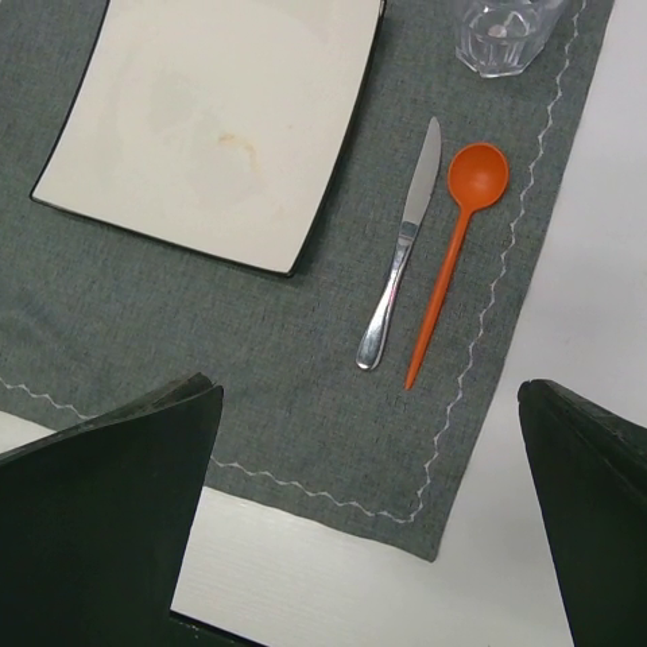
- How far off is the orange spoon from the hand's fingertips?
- ~26.0cm
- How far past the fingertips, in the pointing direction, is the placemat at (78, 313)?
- ~17.8cm
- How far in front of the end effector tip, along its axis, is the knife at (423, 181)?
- ~23.8cm
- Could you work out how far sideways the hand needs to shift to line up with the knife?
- 3.6cm to the right
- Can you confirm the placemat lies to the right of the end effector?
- No
